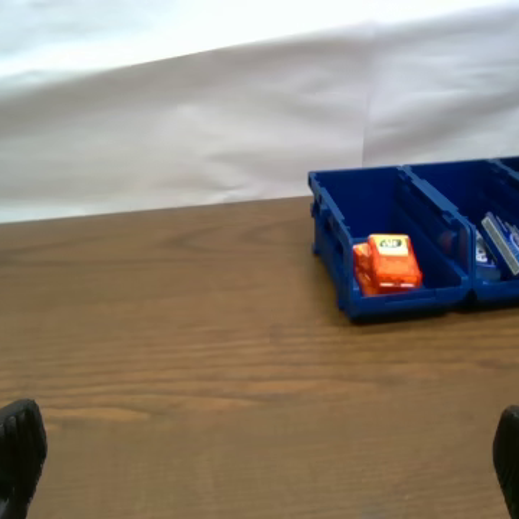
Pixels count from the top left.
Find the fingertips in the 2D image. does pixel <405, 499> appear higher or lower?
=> lower
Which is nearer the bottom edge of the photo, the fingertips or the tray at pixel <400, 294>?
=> the fingertips
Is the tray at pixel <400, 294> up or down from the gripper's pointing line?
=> down
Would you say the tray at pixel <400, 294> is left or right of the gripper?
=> right
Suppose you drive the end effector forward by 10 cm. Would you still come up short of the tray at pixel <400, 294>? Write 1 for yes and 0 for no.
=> 1
